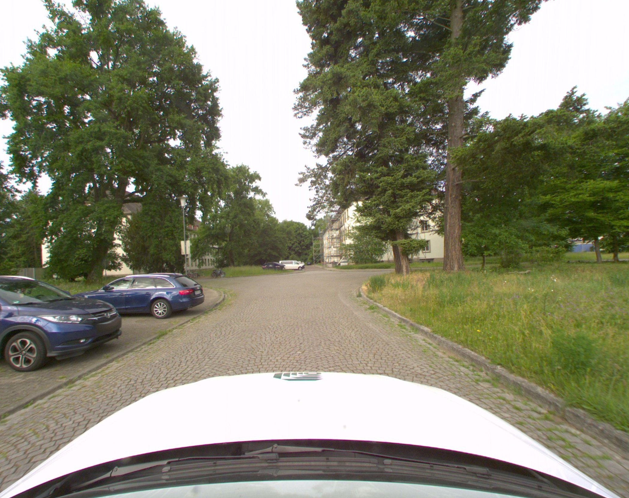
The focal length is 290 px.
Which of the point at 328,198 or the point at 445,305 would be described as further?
the point at 328,198

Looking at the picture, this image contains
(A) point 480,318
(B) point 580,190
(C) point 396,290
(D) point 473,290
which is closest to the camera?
(A) point 480,318

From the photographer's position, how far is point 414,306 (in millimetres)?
8206

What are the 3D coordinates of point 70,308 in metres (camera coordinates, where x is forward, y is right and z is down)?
(4.99, -4.46, 1.07)

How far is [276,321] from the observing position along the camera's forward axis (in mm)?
7680

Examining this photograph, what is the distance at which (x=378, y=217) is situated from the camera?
1649 centimetres

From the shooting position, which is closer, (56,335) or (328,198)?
(56,335)

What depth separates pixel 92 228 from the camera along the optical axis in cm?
2057

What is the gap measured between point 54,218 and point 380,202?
1223 inches

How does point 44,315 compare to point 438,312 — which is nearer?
point 44,315

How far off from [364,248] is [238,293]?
38.0 meters

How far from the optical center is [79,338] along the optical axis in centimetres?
478

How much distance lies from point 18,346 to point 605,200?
33.2 meters

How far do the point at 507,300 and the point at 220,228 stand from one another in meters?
54.6

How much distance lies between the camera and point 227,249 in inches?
2264

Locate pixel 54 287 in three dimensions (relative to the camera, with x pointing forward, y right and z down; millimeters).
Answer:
(5990, -5710, 830)

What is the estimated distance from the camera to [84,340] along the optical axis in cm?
491

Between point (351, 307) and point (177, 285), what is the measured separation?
593 cm

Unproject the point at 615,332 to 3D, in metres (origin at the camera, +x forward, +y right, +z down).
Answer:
(4.35, 4.17, 1.16)

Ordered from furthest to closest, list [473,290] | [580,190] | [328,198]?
1. [580,190]
2. [328,198]
3. [473,290]

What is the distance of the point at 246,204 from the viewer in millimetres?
59369

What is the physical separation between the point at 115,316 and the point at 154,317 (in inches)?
158

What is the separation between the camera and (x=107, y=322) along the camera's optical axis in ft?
17.6
